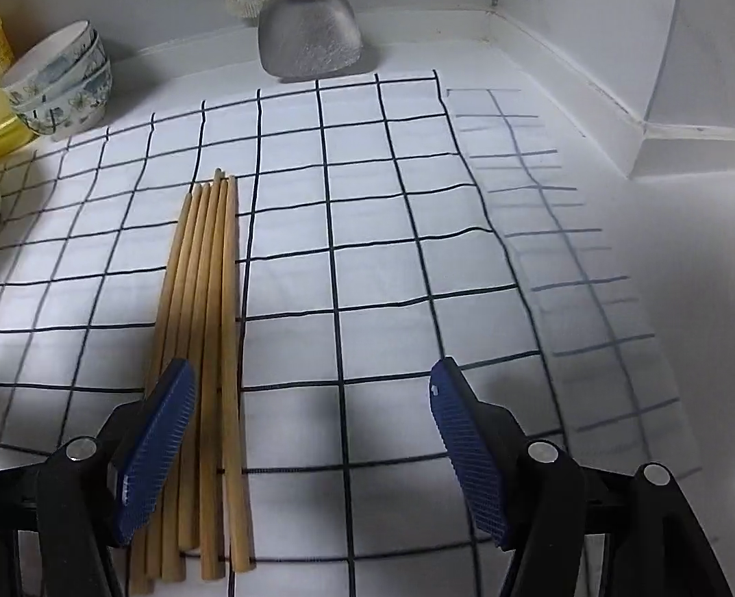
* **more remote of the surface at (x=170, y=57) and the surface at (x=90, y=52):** The surface at (x=170, y=57).
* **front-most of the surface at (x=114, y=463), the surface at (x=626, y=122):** The surface at (x=114, y=463).
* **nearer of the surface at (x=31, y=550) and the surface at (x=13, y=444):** The surface at (x=31, y=550).
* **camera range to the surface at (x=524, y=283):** 213 millimeters.
